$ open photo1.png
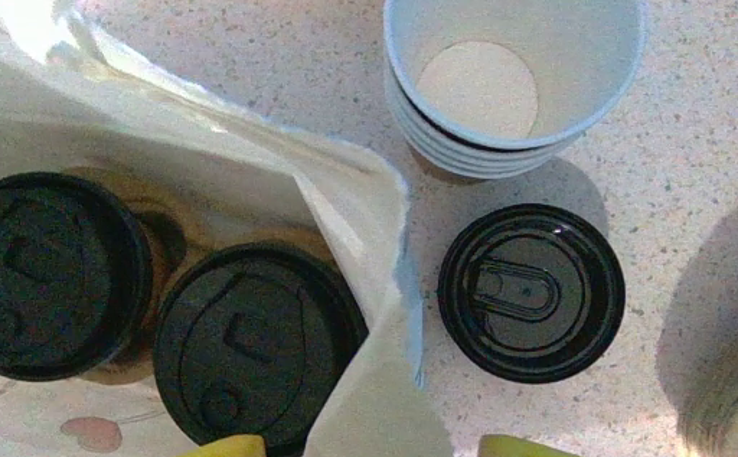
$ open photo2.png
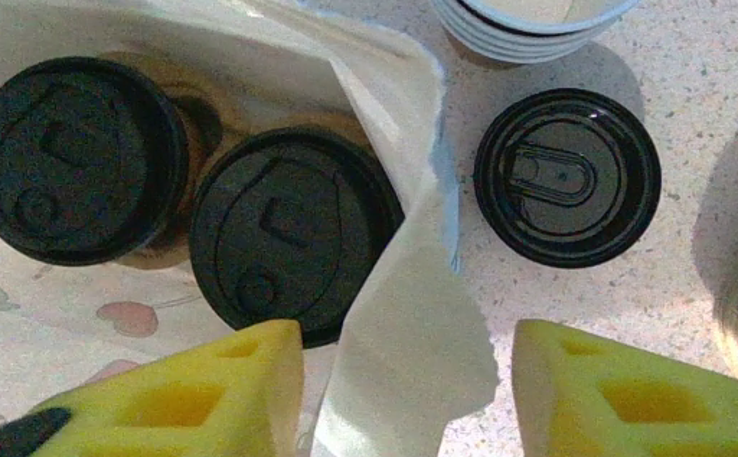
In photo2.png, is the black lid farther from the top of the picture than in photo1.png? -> No.
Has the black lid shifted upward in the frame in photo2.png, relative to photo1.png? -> Yes.
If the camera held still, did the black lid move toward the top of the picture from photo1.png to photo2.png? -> Yes.
